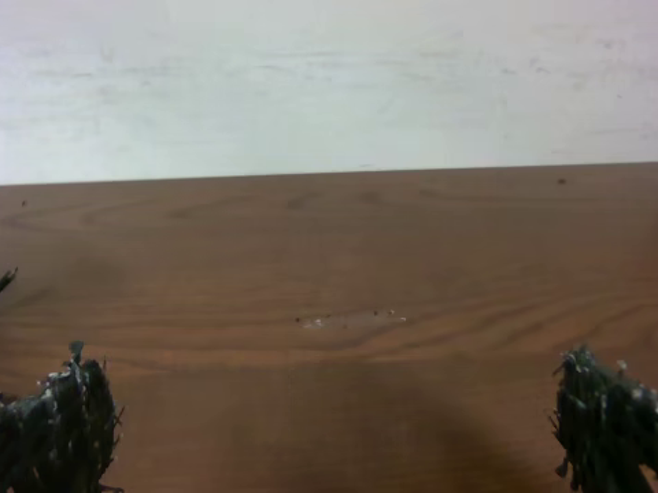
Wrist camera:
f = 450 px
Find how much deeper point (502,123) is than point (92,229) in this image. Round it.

approximately 10 centimetres

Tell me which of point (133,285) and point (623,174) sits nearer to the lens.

point (133,285)

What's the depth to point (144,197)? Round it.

approximately 55 centimetres

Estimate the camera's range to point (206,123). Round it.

approximately 56 centimetres

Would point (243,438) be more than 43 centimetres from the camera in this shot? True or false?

false

